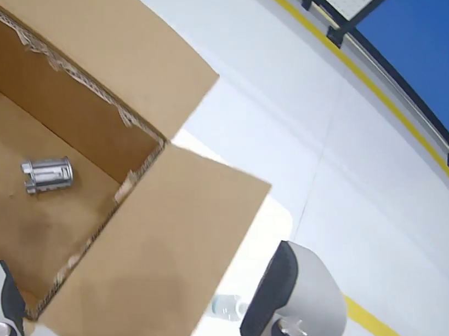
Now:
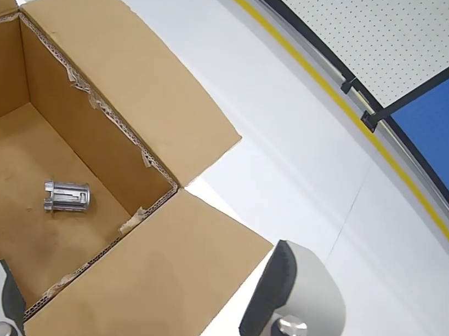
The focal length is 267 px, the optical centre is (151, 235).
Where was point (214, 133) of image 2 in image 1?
[191, 76]
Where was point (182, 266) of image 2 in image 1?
[187, 221]
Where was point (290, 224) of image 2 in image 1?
[273, 158]
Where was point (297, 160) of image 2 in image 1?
[270, 91]
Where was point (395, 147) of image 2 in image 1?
[363, 61]
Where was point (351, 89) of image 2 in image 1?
[312, 4]
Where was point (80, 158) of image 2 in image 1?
[52, 131]
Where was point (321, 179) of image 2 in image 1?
[295, 106]
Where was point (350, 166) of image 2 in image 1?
[322, 88]
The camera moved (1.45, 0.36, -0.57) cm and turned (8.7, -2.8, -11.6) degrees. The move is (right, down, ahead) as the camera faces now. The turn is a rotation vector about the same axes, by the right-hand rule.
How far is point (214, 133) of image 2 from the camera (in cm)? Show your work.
In image 1: (191, 76)
Lens distortion: too large to triangulate
Estimated depth ≈ 34.2 cm
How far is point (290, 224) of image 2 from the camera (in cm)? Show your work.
In image 1: (273, 158)
Lens distortion: small
With the camera's turn undone = (273, 158) rotated by (-8.7, 2.8, 11.6) degrees = (295, 226)
Parallax in x = 295 − 290 = 5 px, too small to triangulate
Estimated depth ≈ 133.1 cm
